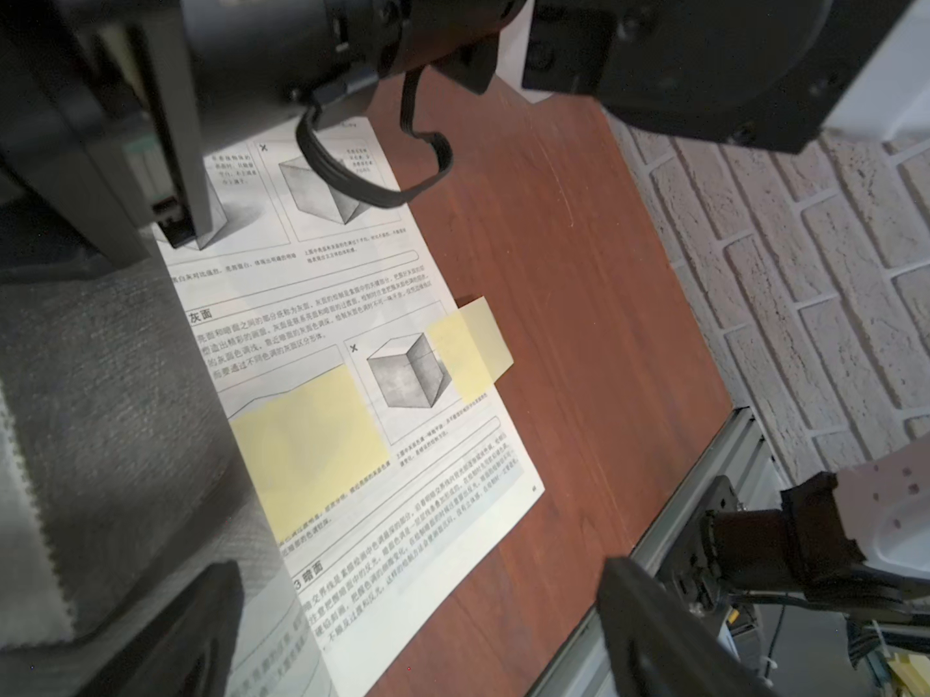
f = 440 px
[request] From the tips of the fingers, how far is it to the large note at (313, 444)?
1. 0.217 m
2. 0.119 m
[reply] 2.
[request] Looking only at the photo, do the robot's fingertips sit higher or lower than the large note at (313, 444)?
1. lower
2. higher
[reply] 1.
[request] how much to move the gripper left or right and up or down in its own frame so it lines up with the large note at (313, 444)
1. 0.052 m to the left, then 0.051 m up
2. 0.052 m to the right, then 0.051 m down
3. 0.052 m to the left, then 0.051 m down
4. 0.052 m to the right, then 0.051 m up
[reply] 3.
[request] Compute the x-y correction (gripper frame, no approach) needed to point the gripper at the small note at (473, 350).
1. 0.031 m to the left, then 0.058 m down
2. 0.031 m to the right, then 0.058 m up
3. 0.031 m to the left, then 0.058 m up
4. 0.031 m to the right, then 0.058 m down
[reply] 4.
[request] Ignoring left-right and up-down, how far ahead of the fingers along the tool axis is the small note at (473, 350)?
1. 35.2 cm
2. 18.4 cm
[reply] 2.
